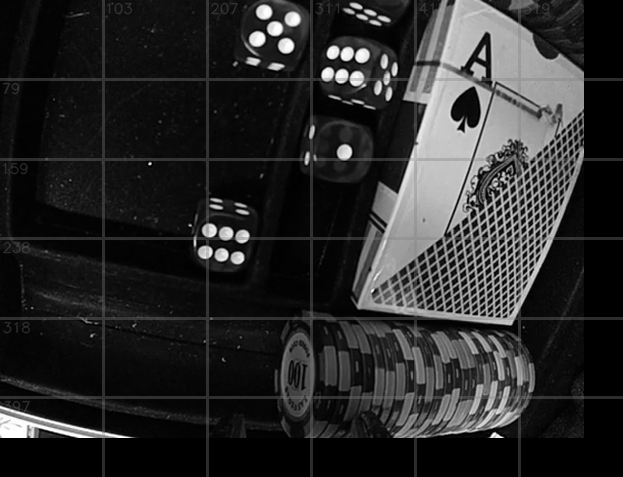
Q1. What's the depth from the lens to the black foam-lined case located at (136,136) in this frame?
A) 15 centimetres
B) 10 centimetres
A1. B) 10 centimetres

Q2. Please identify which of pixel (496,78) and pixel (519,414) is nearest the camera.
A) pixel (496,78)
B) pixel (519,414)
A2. A) pixel (496,78)

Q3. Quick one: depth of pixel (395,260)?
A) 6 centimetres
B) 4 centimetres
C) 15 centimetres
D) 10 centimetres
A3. D) 10 centimetres

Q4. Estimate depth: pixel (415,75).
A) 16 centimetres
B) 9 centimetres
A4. B) 9 centimetres

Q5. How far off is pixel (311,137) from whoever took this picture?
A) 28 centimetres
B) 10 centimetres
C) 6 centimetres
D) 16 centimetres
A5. B) 10 centimetres

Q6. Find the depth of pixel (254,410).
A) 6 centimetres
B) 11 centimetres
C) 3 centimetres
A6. B) 11 centimetres

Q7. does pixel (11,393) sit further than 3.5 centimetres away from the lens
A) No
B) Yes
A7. B) Yes

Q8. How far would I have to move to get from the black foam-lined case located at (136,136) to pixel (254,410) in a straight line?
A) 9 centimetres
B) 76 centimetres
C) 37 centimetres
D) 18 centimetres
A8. A) 9 centimetres

